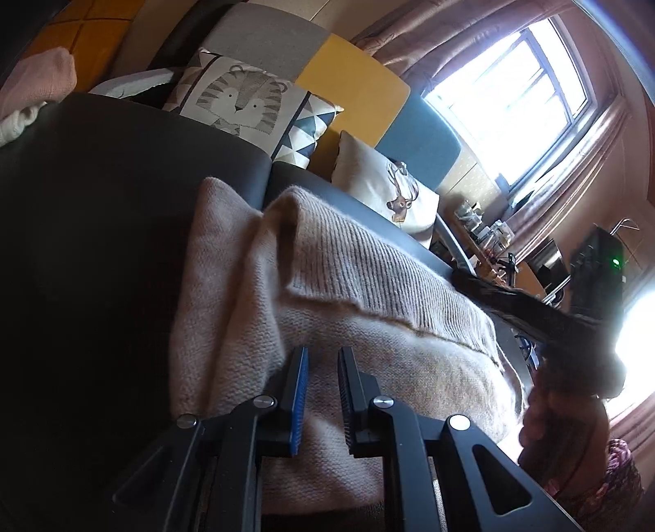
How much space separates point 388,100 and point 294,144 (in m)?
0.420

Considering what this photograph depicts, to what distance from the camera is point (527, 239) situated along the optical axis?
4.379ft

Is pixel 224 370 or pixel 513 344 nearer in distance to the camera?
pixel 224 370

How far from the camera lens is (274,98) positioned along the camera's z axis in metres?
0.570

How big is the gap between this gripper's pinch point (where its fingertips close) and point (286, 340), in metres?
0.023

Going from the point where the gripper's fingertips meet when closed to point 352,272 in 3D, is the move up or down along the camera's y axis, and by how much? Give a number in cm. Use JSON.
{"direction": "up", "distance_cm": 4.3}

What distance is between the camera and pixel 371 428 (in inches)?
2.86

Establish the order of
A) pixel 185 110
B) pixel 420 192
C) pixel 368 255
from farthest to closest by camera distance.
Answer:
pixel 420 192
pixel 185 110
pixel 368 255

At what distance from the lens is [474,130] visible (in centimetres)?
106.3

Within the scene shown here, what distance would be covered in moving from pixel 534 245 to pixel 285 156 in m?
1.813

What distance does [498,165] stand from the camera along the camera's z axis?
4.050 ft

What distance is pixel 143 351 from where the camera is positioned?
0.107m

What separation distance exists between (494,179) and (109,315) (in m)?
1.892

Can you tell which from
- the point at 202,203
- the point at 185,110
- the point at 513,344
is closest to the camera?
the point at 202,203

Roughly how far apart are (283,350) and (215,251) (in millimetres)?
65

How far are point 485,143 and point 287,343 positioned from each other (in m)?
1.687

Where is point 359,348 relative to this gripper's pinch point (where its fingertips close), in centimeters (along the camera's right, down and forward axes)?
(2.1, 0.2, 1.1)

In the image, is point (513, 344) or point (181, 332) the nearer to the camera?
point (181, 332)

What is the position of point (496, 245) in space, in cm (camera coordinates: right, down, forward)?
(106.8, -24.3, 126.7)

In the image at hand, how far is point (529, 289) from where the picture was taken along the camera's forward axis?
171.0 cm

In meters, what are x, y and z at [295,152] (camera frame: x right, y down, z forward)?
(-0.081, -0.395, 0.669)

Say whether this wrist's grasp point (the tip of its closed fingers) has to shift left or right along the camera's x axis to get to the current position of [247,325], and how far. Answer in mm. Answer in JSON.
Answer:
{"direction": "left", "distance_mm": 32}

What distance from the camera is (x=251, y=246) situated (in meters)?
0.141

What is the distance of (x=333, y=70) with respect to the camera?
616 millimetres

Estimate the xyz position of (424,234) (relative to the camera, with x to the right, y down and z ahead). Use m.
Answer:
(0.398, -0.199, 0.920)

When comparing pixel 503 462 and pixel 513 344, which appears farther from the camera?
pixel 513 344

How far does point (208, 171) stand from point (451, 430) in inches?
11.33
